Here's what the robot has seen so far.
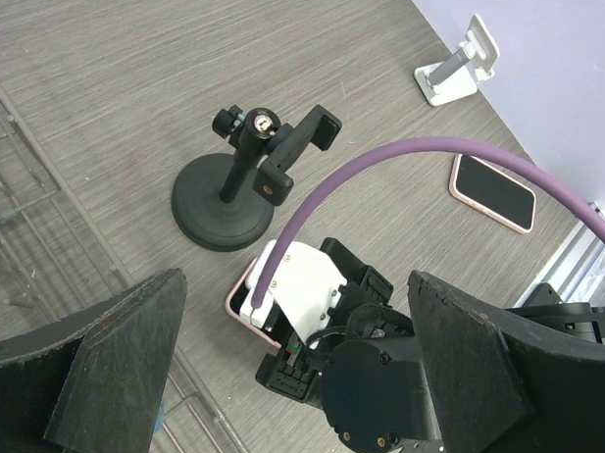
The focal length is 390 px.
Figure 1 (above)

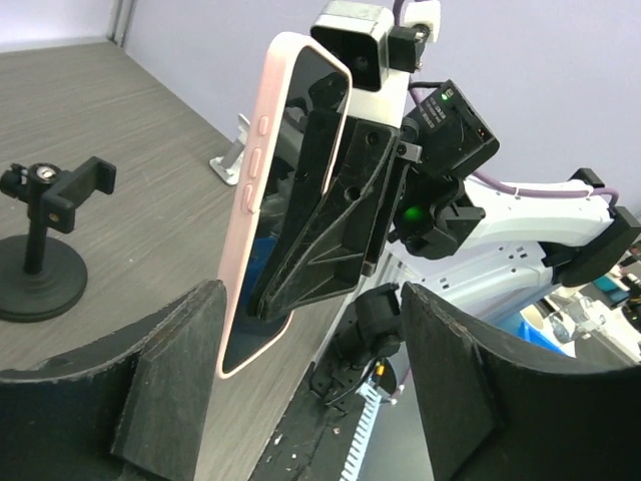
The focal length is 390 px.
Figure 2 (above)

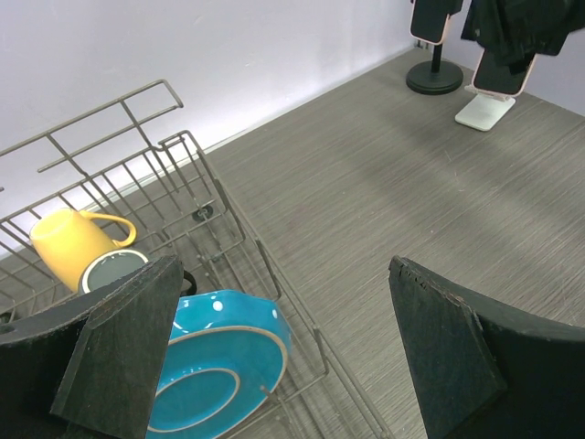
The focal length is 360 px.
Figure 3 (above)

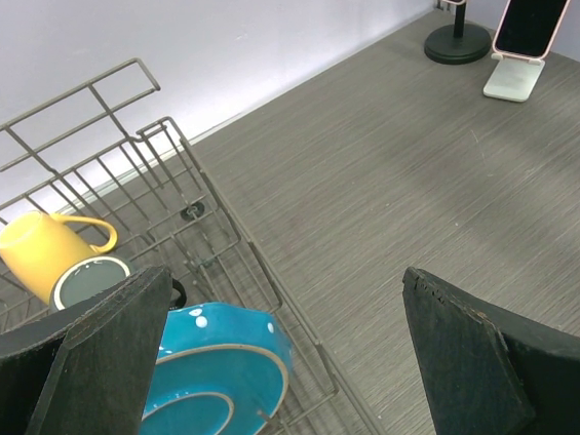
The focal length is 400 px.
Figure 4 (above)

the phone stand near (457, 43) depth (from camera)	704 mm
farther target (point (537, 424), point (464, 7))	point (464, 7)
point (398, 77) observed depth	704 mm
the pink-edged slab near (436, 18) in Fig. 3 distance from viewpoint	607 mm
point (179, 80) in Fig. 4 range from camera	683 mm
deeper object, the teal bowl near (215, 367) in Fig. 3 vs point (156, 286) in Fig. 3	the teal bowl near (215, 367) in Fig. 3
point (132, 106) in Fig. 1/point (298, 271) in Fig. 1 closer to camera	point (298, 271) in Fig. 1
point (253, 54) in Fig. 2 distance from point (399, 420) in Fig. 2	712 mm
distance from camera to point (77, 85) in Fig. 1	411 mm
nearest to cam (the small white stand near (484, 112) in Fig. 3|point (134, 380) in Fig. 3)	point (134, 380) in Fig. 3
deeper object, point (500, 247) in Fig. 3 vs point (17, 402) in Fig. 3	point (500, 247) in Fig. 3
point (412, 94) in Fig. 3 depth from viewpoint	730 mm
